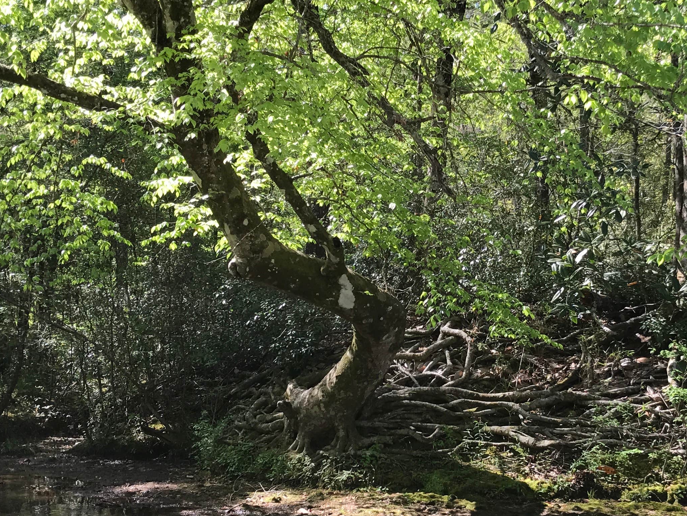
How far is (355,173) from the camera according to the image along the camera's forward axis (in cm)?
984

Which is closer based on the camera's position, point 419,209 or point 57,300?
point 419,209

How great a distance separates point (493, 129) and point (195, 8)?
25.8 ft

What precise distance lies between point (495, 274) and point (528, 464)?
10.5ft

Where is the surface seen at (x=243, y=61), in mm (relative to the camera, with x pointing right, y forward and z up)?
(-889, 7883, 1781)

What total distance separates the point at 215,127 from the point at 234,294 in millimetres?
5145

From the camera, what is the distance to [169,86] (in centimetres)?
859

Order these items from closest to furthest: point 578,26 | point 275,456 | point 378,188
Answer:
point 578,26 → point 378,188 → point 275,456

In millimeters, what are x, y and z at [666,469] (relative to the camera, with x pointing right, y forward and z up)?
(3841, 9639, -2511)

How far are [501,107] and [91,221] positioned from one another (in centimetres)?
741

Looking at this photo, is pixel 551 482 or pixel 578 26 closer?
pixel 578 26

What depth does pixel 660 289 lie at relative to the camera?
11.4 meters

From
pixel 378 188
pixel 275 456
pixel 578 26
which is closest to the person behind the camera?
pixel 578 26

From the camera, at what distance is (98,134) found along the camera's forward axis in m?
14.2

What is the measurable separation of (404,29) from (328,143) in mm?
3010

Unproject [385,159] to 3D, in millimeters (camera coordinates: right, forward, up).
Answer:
(515, 10017, 1150)

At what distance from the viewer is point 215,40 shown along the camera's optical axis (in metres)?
7.89

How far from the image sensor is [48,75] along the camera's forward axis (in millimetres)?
11418

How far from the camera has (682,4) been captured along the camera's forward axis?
18.5ft

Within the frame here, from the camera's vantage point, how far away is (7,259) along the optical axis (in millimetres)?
12078

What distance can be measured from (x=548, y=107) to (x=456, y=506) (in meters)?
4.46

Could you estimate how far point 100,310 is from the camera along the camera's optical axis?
13.7 m

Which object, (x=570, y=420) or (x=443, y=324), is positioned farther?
(x=443, y=324)
